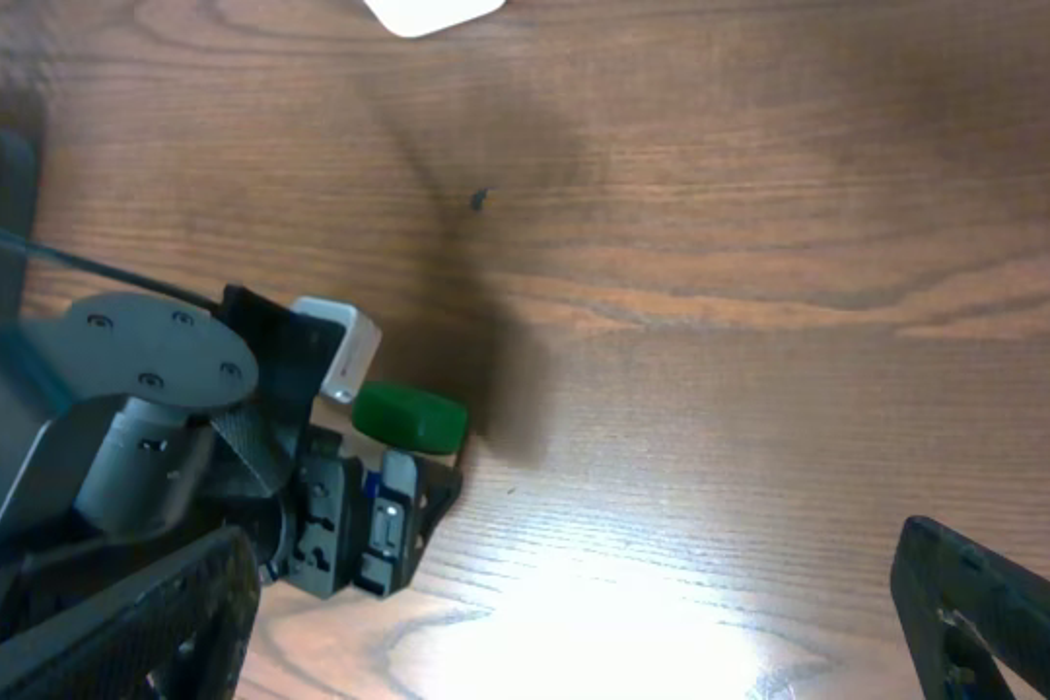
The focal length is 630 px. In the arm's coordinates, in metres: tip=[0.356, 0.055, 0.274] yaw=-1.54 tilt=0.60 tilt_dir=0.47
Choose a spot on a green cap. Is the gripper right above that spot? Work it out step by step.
Green cap: at (411, 419)
Going straight down, the gripper lands at: (700, 458)
Offset right in the picture ≈ -0.152 m
Offset up in the picture ≈ 0.022 m
Picture right, in the arm's axes = (cos(yaw), sin(yaw)) = (cos(-1.54), sin(-1.54)) = (0.031, -1.000)
Picture up, in the arm's axes = (-sin(yaw), cos(yaw)) = (1.000, 0.031)
Move = offset right × picture right + offset up × picture up = -0.152 × (0.031, -1.000) + 0.022 × (1.000, 0.031) = (0.017, 0.153) m
New position = tip + move = (0.356, 0.055) + (0.017, 0.153) = (0.373, 0.208) m
Length of the move = √(0.017² + 0.153²) = 0.154 m
Lined up (within 0.02 m)? 0.154 ≥ 0.02, so no
